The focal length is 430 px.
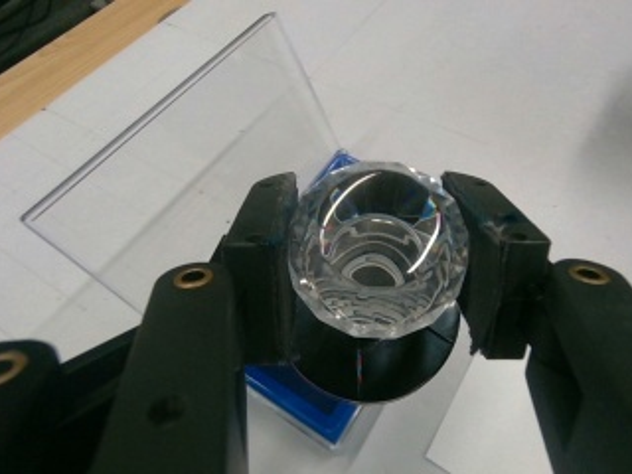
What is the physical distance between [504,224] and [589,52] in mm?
304

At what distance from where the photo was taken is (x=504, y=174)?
9.84 inches

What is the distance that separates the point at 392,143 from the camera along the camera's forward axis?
0.893 ft

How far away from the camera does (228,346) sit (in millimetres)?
63

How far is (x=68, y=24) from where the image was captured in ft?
5.392

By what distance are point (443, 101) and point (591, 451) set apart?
0.871 ft

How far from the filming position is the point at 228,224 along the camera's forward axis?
0.827 feet

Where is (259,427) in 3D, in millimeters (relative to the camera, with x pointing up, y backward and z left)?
(-85, -192, 25)

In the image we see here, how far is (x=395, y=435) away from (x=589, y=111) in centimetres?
24.0

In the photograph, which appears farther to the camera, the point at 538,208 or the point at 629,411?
the point at 538,208

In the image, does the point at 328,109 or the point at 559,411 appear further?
the point at 328,109

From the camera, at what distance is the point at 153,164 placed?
285 mm

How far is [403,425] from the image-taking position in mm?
185

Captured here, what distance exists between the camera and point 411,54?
0.317 meters

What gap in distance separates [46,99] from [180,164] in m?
0.162

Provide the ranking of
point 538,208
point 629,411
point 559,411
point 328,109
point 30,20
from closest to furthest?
point 629,411 < point 559,411 < point 538,208 < point 328,109 < point 30,20

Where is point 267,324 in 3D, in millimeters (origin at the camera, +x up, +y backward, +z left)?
(-17, -86, 9)
